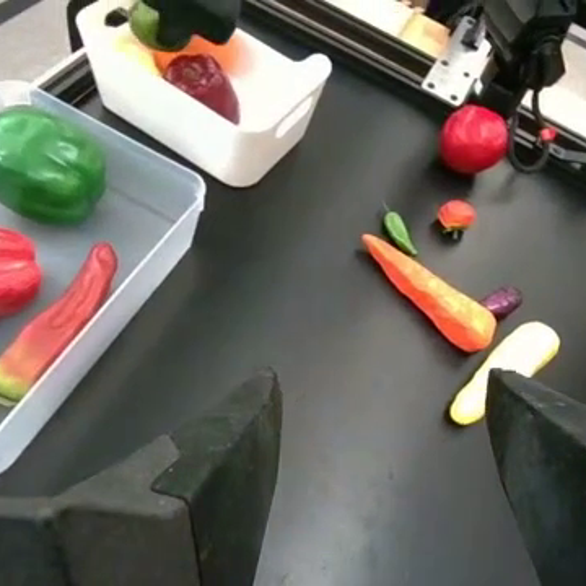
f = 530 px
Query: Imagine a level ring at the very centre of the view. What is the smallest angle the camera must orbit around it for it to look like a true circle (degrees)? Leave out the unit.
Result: 31
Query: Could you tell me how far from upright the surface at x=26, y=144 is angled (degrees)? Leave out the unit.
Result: 78
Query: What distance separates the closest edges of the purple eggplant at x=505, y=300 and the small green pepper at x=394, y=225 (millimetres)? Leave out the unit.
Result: 75
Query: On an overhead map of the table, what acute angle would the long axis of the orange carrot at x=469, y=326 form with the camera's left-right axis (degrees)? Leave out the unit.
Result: 45
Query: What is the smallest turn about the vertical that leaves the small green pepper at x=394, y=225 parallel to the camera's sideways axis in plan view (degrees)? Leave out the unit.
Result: 70
